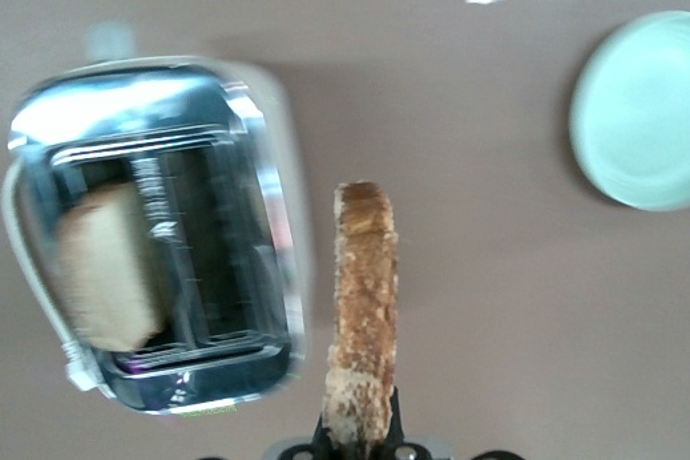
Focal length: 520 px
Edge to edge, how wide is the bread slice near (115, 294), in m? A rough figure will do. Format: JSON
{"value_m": 0.06}
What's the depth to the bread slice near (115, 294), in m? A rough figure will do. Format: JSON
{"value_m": 0.32}
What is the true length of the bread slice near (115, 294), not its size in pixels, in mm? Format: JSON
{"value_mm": 103}
